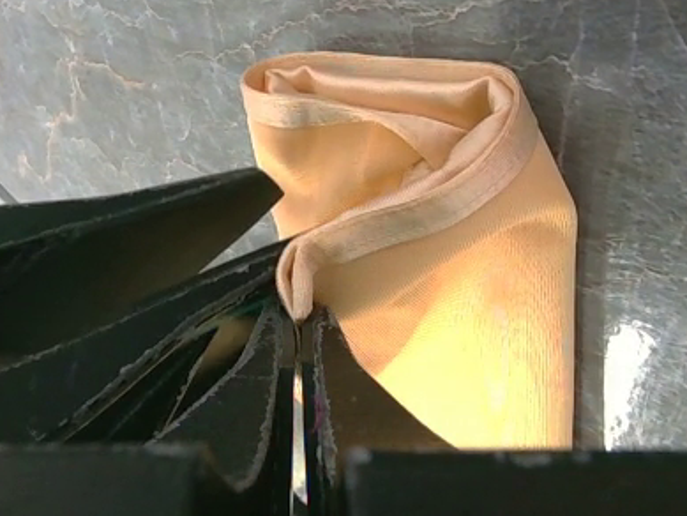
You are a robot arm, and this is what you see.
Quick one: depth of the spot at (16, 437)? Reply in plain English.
It's roughly 10.0 centimeters from the lens.
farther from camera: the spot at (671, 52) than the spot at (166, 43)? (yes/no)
no
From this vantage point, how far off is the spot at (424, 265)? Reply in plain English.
Depth: 14.2 centimeters.
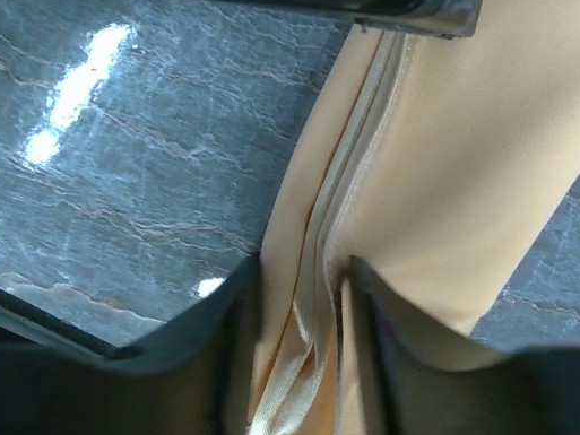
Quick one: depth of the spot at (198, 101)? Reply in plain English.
It's roughly 13.3 centimeters from the lens.
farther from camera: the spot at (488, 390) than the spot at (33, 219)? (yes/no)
no
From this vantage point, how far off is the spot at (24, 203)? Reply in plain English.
Depth: 14.0 centimeters.
